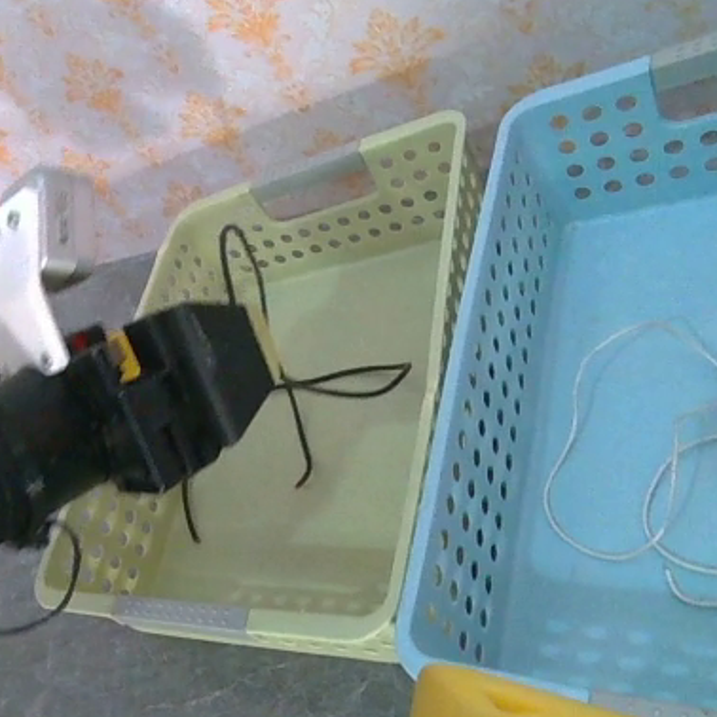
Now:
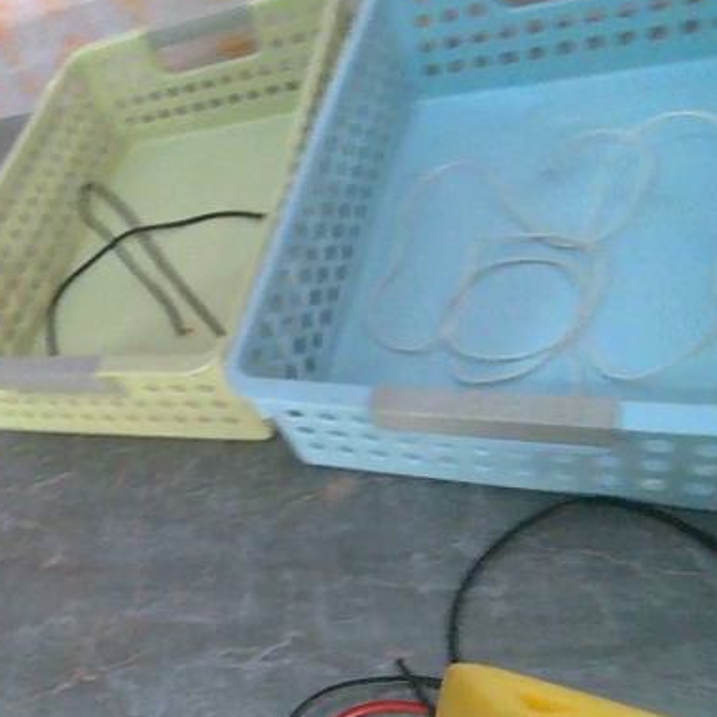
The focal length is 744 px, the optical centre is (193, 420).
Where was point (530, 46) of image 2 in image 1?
[705, 158]
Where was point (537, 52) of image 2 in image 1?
[715, 163]
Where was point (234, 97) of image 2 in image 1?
[356, 236]
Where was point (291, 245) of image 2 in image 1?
[453, 462]
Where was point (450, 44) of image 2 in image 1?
[603, 166]
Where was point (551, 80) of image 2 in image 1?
out of view
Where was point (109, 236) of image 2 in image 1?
hidden
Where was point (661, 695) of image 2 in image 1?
out of view
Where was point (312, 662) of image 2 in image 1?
out of view
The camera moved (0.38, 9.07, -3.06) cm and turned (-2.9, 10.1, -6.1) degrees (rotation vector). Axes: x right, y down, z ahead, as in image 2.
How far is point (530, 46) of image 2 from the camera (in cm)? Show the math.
In image 1: (705, 158)
Lens distortion: small
With the camera's turn undone = (705, 158) rotated by (2.9, -10.1, 6.1) degrees = (561, 188)
Shift in y = 188 - 46 = 142 px
Pixels from centre = 188 - 420 = -232 px
Depth = (focal length * move down - pixels from centre * move ahead) / shift = (744 * 9.07 - (-232) * (-3.06)) / 142 = (6748.08 - 709.92) / 142 = 6038.16 / 142 = 42.5 cm
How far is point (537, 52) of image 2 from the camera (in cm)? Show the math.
In image 1: (715, 163)
Lens distortion: too large to triangulate
Depth ≈ 41.9 cm
